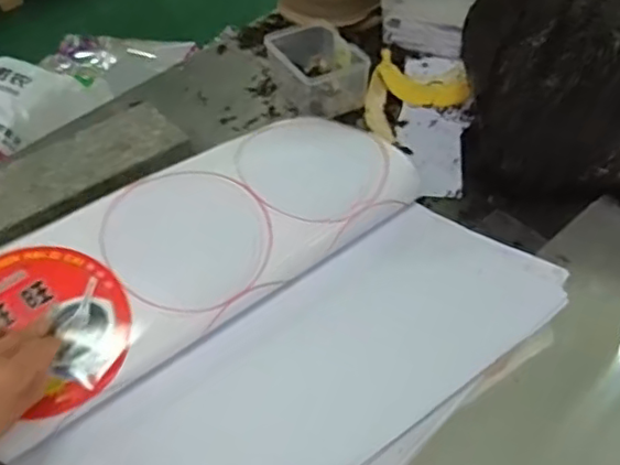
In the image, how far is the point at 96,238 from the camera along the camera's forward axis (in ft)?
1.84

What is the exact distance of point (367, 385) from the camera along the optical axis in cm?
53.2

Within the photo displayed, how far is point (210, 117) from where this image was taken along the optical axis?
0.82 metres

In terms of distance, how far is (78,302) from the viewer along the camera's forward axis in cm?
52.3

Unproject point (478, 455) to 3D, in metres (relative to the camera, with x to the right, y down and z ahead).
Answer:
(0.129, 0.172, 0.481)

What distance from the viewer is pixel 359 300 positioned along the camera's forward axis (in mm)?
584

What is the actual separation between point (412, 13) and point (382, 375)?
0.56 metres

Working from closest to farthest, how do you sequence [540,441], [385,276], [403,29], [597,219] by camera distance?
[540,441] < [385,276] < [597,219] < [403,29]

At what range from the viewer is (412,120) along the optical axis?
2.582 ft

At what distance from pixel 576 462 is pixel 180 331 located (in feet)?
1.07

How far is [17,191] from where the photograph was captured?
0.69 m

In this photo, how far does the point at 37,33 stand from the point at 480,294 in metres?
2.38

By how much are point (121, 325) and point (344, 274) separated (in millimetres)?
205

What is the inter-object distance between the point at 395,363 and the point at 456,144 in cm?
30.8

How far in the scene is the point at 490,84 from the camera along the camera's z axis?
626 mm

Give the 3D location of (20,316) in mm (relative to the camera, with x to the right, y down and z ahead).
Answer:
(-228, 68, 507)

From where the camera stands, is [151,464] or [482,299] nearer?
[151,464]

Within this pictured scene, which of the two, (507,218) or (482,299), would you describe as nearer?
(482,299)

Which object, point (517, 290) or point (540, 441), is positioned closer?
point (540, 441)

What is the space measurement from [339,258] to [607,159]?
26.9 cm

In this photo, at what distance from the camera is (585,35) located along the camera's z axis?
1.886 ft

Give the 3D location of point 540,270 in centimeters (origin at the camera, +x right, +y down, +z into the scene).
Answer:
(20.9, 3.6, 58.5)

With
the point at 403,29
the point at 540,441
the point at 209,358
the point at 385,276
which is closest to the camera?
the point at 540,441
